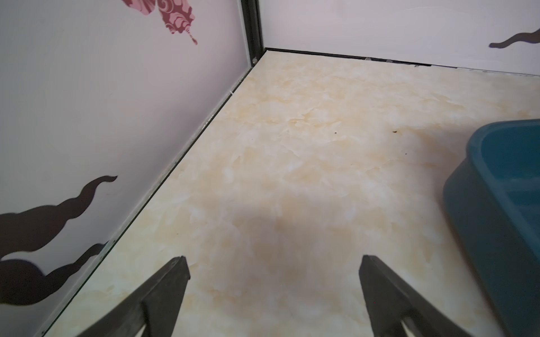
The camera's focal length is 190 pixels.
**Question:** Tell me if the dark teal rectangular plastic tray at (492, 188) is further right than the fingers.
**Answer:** Yes

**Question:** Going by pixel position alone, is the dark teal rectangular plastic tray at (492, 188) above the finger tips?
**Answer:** Yes

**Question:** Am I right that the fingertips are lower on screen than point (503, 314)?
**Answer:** No

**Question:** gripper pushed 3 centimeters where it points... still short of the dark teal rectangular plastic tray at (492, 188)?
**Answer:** Yes

